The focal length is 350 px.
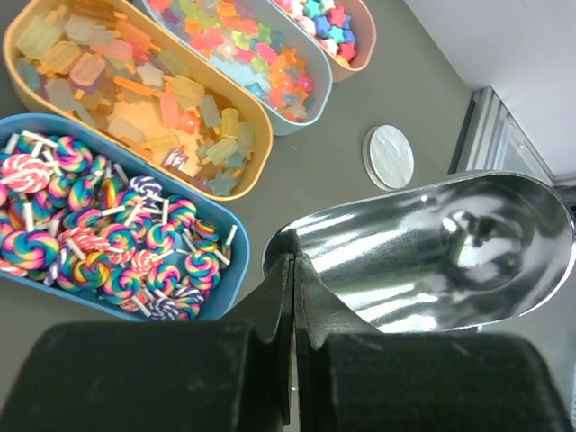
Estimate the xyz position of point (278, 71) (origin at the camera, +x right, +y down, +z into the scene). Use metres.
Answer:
(-0.015, -0.150, 0.362)

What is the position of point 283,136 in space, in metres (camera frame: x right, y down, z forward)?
(-0.010, -0.085, 0.372)

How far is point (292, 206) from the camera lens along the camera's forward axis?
369 mm

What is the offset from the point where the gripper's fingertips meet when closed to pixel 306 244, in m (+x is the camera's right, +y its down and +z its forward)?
(0.005, -0.008, -0.008)

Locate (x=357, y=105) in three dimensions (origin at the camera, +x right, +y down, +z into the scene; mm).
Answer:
(82, -140, 444)

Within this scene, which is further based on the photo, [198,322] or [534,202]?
[534,202]

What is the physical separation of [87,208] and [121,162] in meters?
0.043

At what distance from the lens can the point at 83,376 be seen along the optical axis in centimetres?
3.1

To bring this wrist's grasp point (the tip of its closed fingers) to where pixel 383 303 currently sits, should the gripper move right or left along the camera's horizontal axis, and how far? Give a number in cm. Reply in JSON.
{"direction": "right", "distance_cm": 3.8}

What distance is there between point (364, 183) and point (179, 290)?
0.260 meters

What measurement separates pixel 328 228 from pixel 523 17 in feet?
2.000

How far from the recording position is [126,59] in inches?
10.47

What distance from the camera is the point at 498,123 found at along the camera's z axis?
652 millimetres

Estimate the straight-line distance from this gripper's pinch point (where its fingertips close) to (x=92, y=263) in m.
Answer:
0.161

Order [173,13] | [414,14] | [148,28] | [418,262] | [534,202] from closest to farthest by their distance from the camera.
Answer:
1. [534,202]
2. [418,262]
3. [148,28]
4. [173,13]
5. [414,14]

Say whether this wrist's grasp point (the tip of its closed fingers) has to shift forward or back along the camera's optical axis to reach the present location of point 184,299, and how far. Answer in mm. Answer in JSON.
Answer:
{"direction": "forward", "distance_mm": 122}

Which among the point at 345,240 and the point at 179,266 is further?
the point at 179,266

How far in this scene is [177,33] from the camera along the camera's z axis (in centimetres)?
29.7

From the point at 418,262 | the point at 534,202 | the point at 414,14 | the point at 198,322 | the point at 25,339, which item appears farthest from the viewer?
the point at 414,14

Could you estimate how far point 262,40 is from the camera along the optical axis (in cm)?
35.0

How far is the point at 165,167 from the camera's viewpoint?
11.27 inches

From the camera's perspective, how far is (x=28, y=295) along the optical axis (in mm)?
235

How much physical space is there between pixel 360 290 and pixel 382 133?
339 mm

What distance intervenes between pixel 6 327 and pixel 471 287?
0.277 meters

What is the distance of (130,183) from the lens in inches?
10.07

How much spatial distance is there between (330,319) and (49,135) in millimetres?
247

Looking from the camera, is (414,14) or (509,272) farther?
(414,14)
